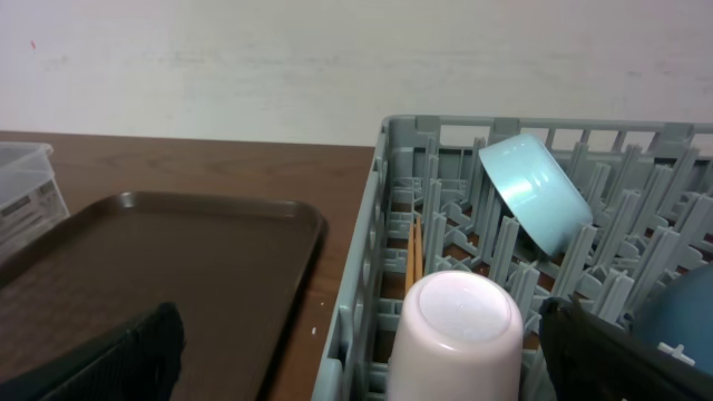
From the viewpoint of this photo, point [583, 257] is 10.6 in away.
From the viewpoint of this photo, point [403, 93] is 22.6 in away.
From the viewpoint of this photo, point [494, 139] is 17.6 in away.
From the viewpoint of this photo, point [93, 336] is 11.6 in away.
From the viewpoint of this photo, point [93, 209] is 17.5 in away.
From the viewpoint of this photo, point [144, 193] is 18.8 in away.
